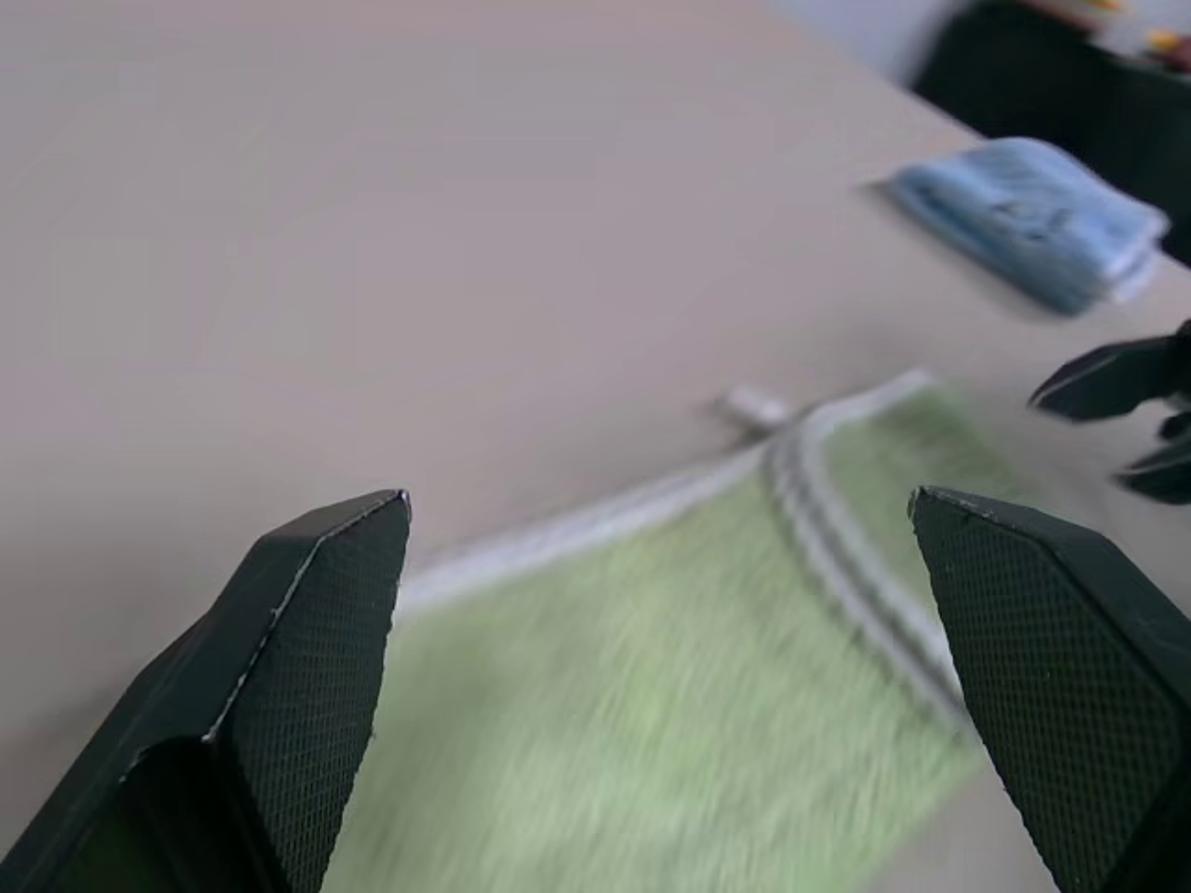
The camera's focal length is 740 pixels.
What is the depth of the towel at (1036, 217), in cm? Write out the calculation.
Actual span ≈ 15.3 cm
Opposite edges: (943, 160), (1144, 283)
Span in pixels = √((1144 − 943)² + (283 − 160)²) = 236 px
Distance = focal length × actual span / span in pixels = 740 × 15.3 / 236 = 48.0 cm
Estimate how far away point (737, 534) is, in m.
0.24
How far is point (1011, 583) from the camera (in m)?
0.08
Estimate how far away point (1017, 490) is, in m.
0.30
